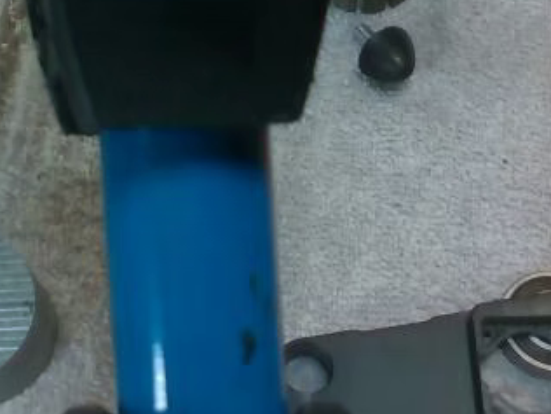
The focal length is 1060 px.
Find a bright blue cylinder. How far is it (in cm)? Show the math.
Pixel: (185, 193)
Edge pixels: (116, 351), (279, 340)
Span in the image = √((279 - 116)² + (351 - 340)²) = 163 px
True span ≈ 1.7 cm
Distance from the camera = focal length · true span / span in the image = 1060 · 1.7 / 163 = 11.1 cm
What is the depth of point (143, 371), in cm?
10.9
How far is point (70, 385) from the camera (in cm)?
33.4
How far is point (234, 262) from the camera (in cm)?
10.7
